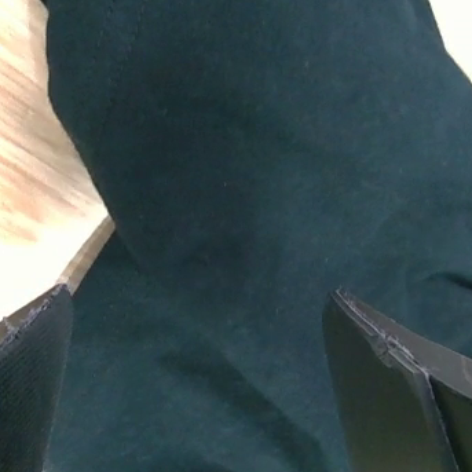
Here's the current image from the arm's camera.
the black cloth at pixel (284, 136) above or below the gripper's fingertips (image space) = Above.
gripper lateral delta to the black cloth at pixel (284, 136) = Right 0.025 m.
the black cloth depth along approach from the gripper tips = 0.046 m.
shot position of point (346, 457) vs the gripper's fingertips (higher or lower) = Lower.
